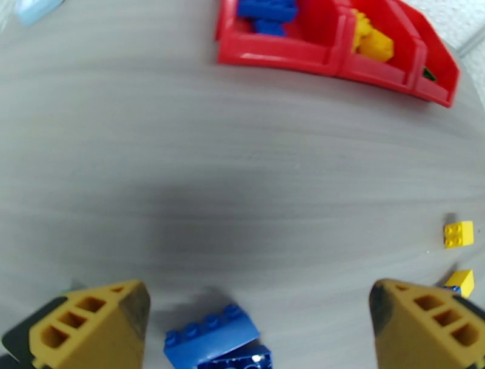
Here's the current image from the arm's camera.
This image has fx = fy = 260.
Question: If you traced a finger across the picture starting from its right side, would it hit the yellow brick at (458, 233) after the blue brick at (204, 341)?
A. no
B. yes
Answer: A

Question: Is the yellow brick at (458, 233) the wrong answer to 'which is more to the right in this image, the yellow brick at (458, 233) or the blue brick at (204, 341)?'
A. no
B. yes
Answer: A

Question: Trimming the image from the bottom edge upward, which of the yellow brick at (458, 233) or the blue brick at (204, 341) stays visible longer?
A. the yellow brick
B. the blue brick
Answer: A

